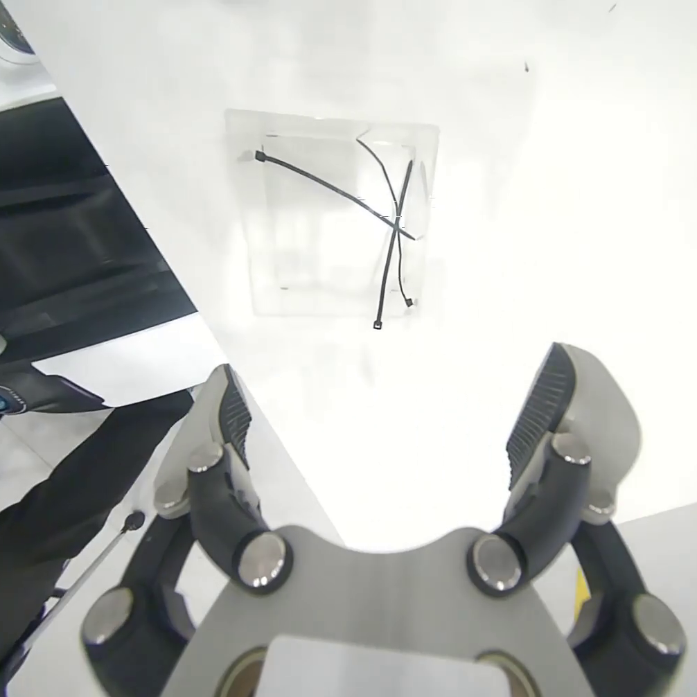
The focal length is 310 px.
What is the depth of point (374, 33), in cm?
15.2
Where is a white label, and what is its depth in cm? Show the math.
Position in the image: (312, 684)
Edges: (259, 683), (508, 683)
Span in the image = 508 − 259 = 249 px
Real span ≈ 3.6 cm
Depth = focal length × real span ÷ span in the image = 310 × 3.6 ÷ 249 = 4.5 cm
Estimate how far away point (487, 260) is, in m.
0.207
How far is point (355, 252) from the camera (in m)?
0.198
